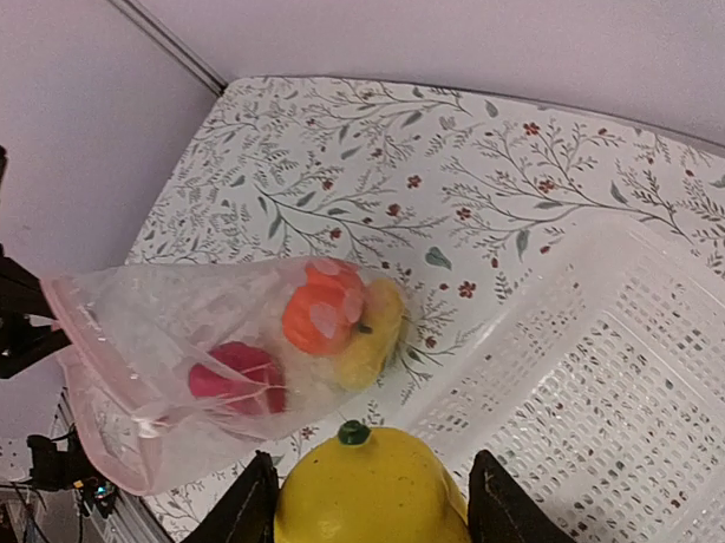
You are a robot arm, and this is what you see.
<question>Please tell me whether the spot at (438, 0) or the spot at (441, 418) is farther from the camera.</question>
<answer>The spot at (438, 0).</answer>
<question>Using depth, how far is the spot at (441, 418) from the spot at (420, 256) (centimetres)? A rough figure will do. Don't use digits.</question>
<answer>Eighteen centimetres.</answer>
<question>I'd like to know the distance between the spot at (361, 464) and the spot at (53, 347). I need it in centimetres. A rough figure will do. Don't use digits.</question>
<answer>Twenty-three centimetres.</answer>
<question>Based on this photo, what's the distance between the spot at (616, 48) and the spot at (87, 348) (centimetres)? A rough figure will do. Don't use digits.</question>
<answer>Forty-six centimetres.</answer>
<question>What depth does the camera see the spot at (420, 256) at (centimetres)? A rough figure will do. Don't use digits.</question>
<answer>Forty-one centimetres.</answer>
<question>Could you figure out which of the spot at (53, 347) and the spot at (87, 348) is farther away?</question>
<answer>The spot at (53, 347).</answer>
